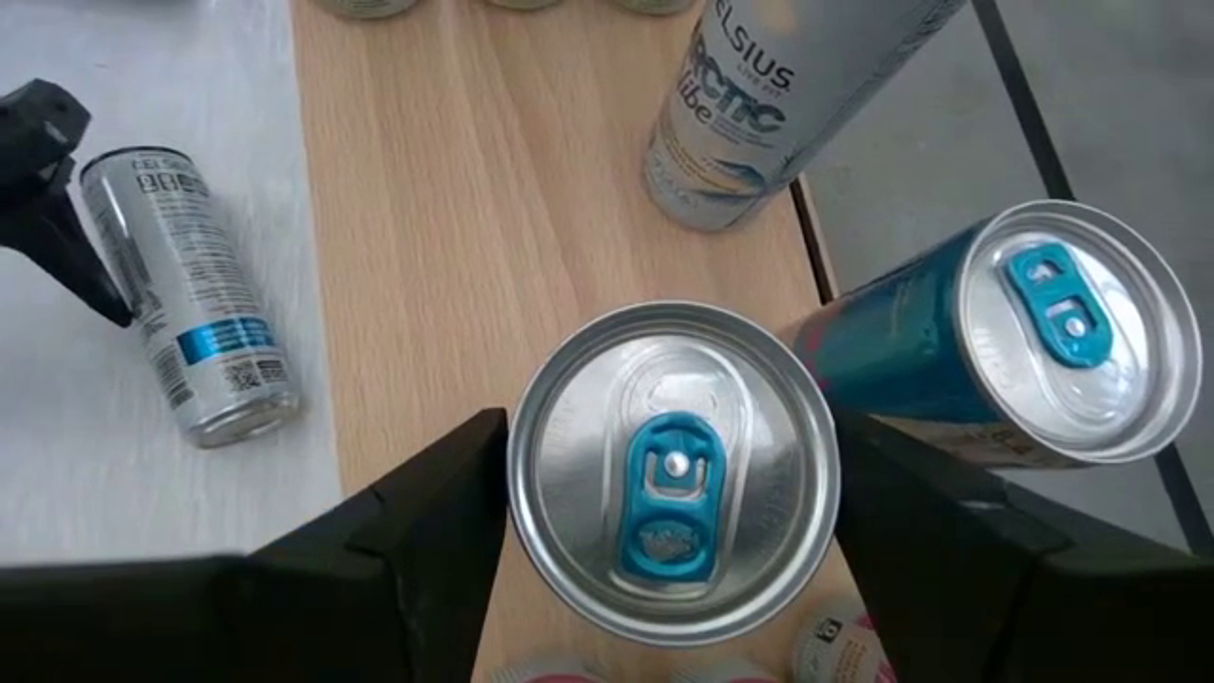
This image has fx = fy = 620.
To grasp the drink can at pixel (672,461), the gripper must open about 5.1 cm.
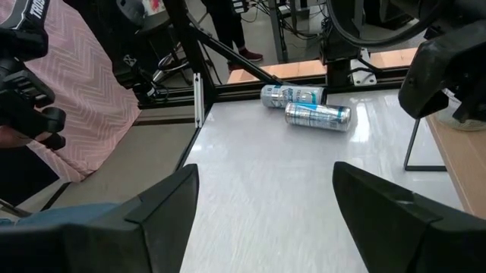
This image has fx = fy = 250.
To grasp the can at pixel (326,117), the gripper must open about 4.6 cm.
